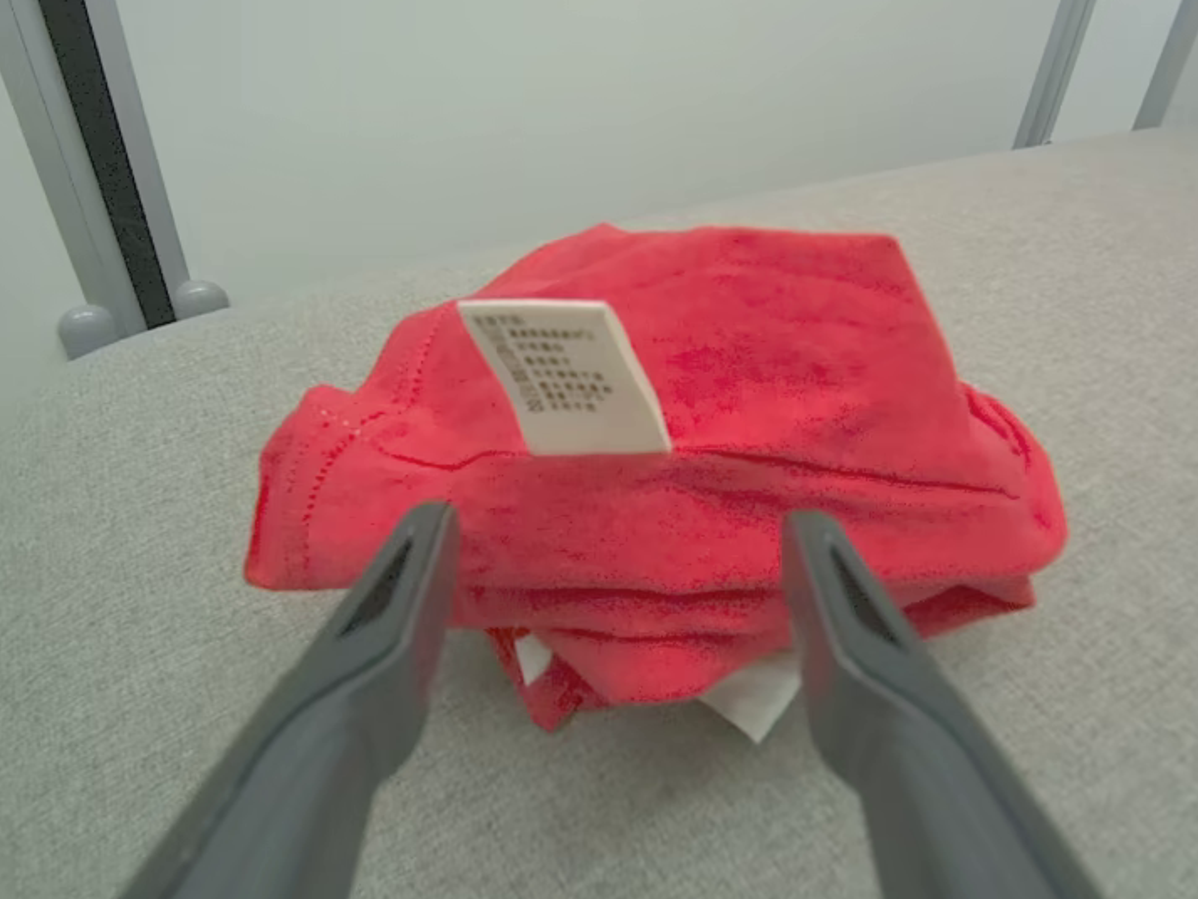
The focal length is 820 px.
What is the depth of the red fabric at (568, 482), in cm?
15.2
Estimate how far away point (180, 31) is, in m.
0.54
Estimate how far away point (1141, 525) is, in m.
0.26
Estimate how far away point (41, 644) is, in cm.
23.6
